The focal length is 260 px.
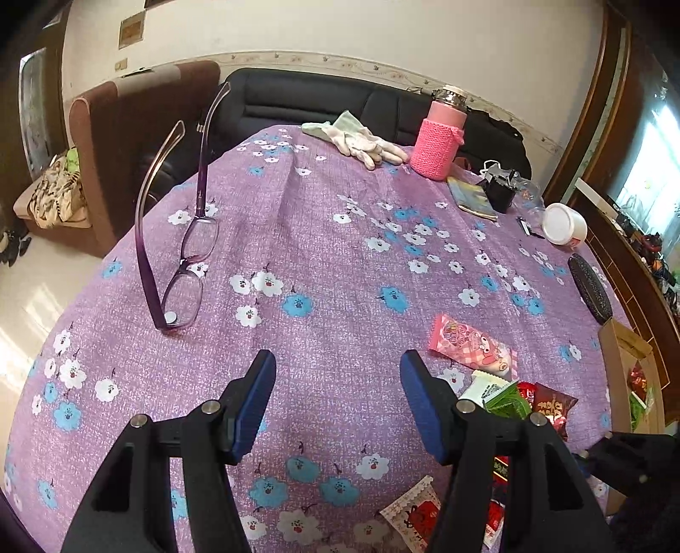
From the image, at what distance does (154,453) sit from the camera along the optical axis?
51 millimetres

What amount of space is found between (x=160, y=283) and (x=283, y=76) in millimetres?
1441

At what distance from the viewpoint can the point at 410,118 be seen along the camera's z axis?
1.113 metres

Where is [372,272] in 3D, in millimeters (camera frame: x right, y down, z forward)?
(33, -13, 245)

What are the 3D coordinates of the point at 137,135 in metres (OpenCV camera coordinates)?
(-0.907, -0.682, 0.768)

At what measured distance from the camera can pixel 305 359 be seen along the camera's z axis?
0.579ft

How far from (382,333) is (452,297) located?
9.1cm

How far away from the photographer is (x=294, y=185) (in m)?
0.318

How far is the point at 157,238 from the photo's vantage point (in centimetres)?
21.5

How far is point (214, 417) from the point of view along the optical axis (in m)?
0.068

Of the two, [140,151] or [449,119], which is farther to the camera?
[140,151]

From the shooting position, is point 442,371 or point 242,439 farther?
point 442,371

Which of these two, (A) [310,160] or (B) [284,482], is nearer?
(B) [284,482]

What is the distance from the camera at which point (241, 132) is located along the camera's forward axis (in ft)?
3.738

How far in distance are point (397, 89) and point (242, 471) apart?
160.1 centimetres

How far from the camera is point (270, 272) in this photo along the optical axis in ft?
0.716

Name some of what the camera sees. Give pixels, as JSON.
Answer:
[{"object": "purple glasses", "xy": [187, 255]}]

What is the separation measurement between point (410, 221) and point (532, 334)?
20.6 cm
